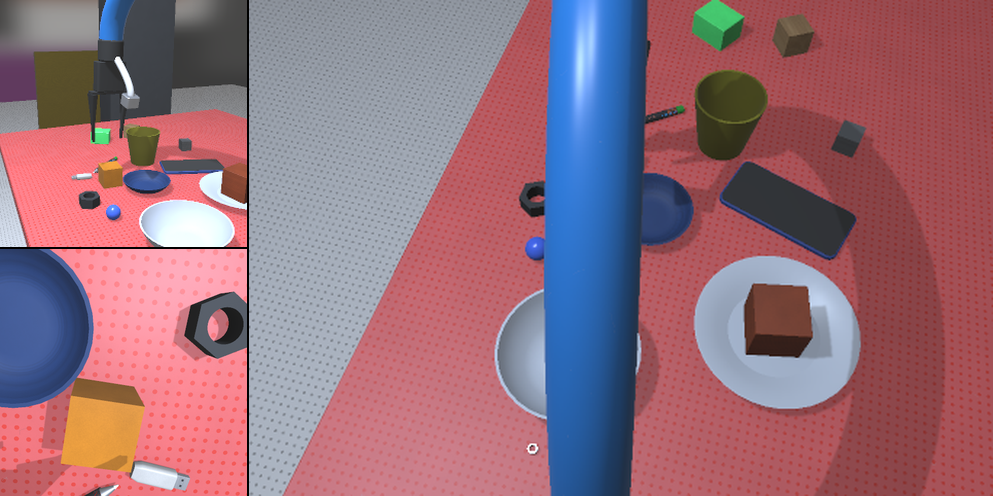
Quick one: depth of pixel x=119, y=438?

Looks like 165 millimetres.

Of the plug at x=158, y=476 and the bowl at x=6, y=321, which lies nearer to the camera?

The nearer one is the bowl.

depth check: the nut at x=235, y=329 vs the cube at x=102, y=425, which is farther

The nut, by depth.

